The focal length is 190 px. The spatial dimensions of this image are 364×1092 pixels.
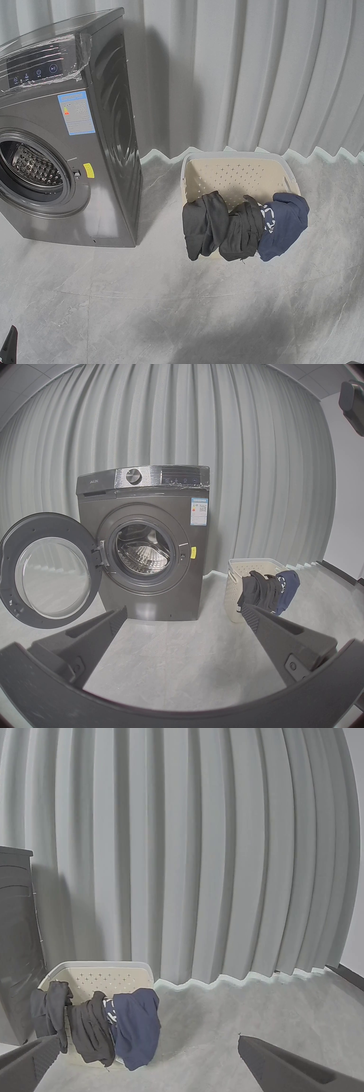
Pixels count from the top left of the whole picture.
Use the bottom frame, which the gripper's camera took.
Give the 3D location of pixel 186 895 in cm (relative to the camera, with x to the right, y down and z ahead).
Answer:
(2.8, -8.1, 108.0)

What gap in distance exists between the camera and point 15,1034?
1.611ft

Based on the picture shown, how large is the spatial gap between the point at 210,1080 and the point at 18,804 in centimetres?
165.3

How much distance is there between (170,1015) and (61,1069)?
0.582m

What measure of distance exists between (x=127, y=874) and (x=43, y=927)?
56.4 cm

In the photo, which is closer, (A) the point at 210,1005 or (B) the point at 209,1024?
(B) the point at 209,1024

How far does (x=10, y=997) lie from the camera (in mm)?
514

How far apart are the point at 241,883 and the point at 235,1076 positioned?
99.4 centimetres

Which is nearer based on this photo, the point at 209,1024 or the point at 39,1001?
the point at 39,1001

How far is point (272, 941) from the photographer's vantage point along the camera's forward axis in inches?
50.31

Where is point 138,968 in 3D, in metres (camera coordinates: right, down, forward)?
(-0.169, 0.233, 0.729)

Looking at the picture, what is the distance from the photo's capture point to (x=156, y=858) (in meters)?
1.019

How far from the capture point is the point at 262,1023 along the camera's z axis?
0.877m

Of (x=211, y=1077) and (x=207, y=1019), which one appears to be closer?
(x=211, y=1077)

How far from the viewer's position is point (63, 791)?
2.780 ft

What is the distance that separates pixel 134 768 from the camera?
914mm

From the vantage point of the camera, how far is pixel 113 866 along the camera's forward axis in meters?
0.963
